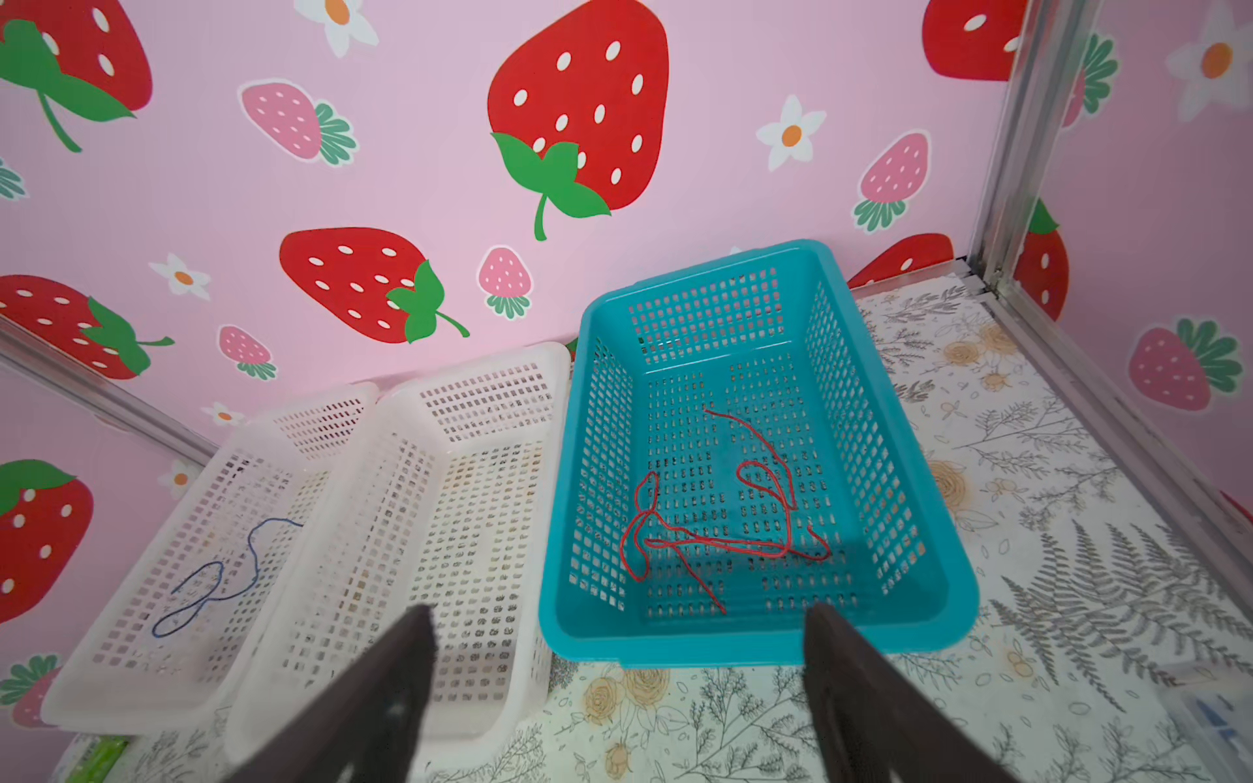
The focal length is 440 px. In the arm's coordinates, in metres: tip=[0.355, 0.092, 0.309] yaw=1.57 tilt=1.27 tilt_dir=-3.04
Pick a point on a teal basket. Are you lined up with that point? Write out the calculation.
Teal basket: at (677, 644)
Spot straight below the gripper: (761, 778)
Error right in the image ≈ -0.026 m
Error up in the image ≈ 0.050 m
Image right, in the arm's axes = (cos(yaw), sin(yaw)) = (cos(1.57), sin(1.57)) = (0.001, 1.000)
Image up, in the arm's axes = (-sin(yaw), cos(yaw)) = (-1.000, 0.001)
Move = error right · image right + error up · image up = -0.026 · (0.001, 1.000) + 0.050 · (-1.000, 0.001) = (-0.050, -0.026) m
Goal = tip + move = (0.355, 0.092) + (-0.050, -0.026) = (0.305, 0.066) m
Distance to move = √((-0.050)² + (-0.026)²) = 0.056 m
Lined up (within 0.02 m)? 0.056 ≥ 0.02, so no
